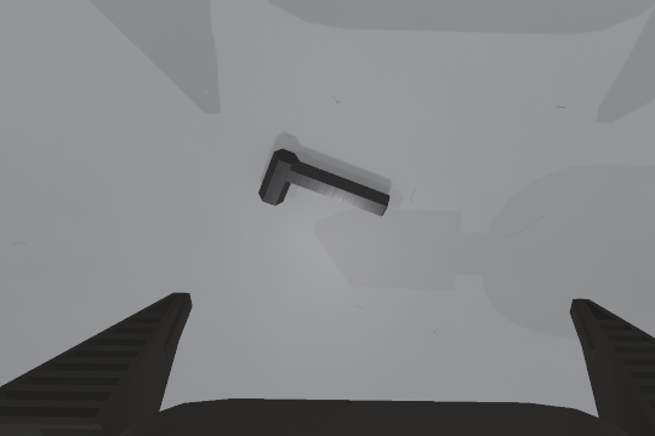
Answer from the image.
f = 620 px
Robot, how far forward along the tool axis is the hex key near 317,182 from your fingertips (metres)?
0.036 metres

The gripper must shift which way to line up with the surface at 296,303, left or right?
left

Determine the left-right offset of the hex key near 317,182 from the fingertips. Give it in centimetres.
1.9 centimetres to the left

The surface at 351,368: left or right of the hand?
left

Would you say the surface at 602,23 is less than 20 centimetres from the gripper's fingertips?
yes

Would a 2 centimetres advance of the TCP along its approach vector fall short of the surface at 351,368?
yes

